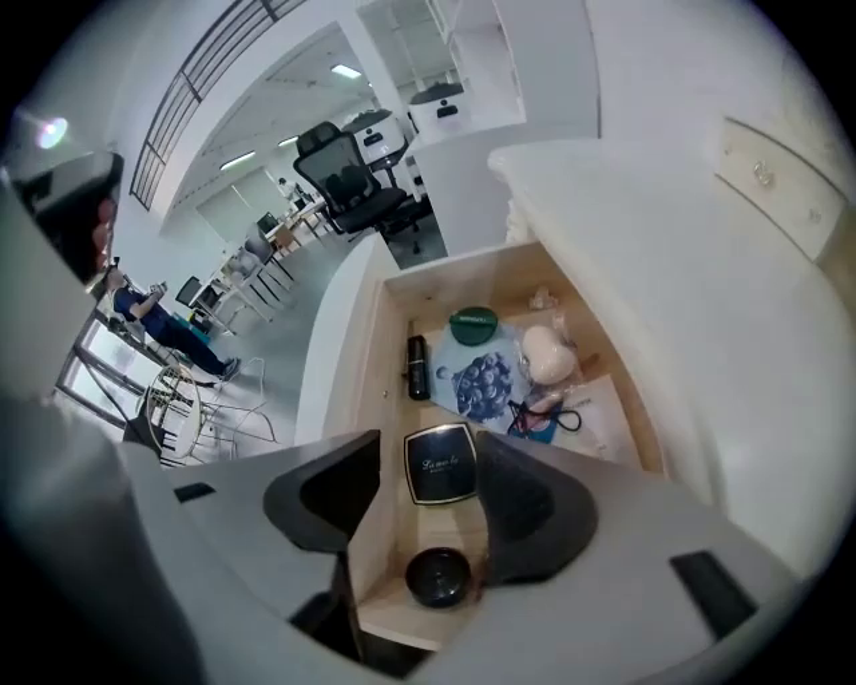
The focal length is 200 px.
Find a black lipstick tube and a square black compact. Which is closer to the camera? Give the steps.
Black lipstick tube: pixel (417, 367), depth: about 21.7 cm
Square black compact: pixel (440, 463), depth: about 15.6 cm
Comparison: 15.6 < 21.7
Answer: square black compact
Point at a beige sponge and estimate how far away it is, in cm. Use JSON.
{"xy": [546, 355], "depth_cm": 16.8}
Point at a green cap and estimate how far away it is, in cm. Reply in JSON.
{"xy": [474, 324], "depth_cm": 23.3}
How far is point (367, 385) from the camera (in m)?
0.17
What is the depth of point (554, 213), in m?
0.11
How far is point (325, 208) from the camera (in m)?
1.28
